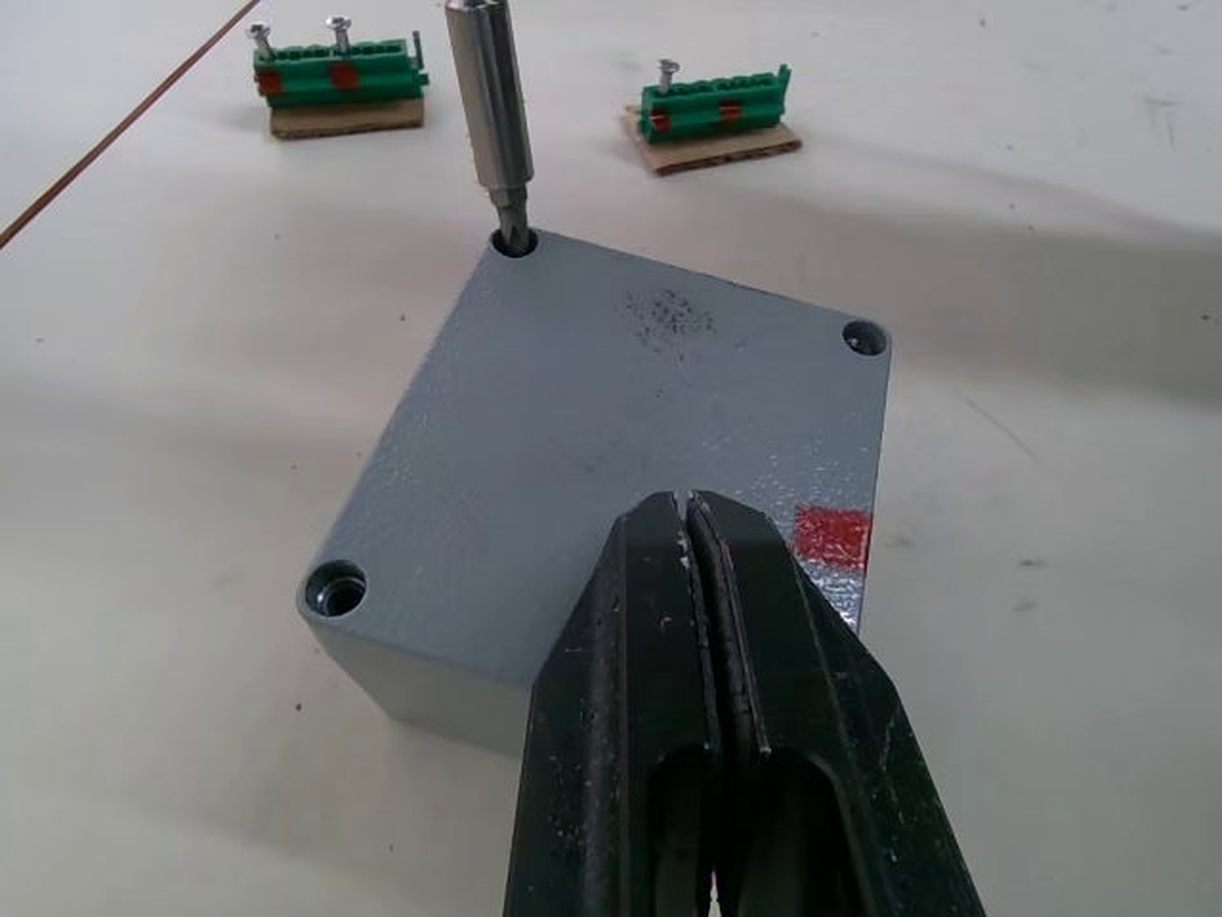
the small green terminal block at pixel <739, 104> width (inches) ... 0.6
the small green terminal block at pixel <739, 104> observed depth (inches) ... 8.9
distance from the small green terminal block at pixel <739, 104> to the small metal screw at pixel <340, 33> (inches) ... 4.6
